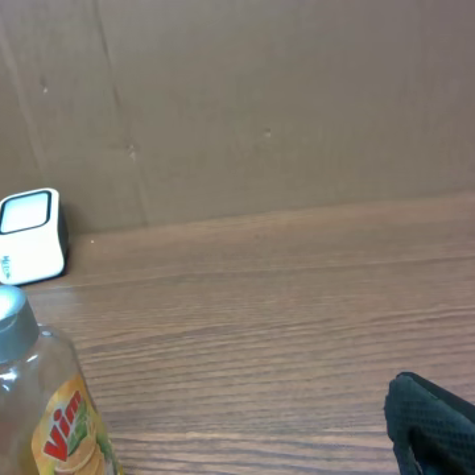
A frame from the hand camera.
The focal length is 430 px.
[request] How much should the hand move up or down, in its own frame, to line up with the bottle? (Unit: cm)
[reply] 8.7 cm down
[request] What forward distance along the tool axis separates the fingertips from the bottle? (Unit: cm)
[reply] about 7.4 cm
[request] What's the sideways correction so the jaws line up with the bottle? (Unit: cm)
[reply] 6.9 cm to the left
